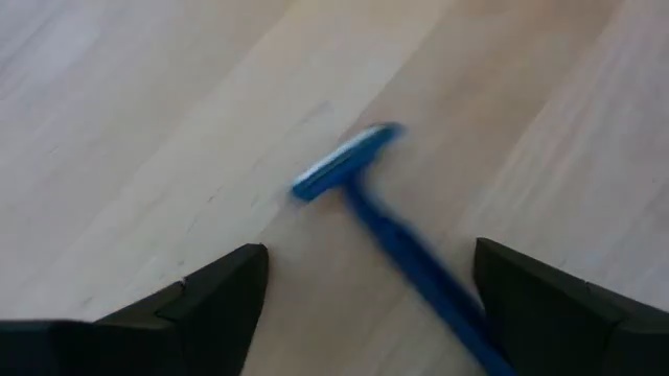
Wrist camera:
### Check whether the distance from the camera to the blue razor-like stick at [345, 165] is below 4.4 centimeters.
no

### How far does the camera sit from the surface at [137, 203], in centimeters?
10.3 centimeters

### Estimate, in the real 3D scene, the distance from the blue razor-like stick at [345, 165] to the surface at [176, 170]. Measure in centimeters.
5.2 centimeters

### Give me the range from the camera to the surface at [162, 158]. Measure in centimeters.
10.4 centimeters

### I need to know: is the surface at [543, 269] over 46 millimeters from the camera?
yes

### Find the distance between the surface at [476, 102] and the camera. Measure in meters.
0.102 meters

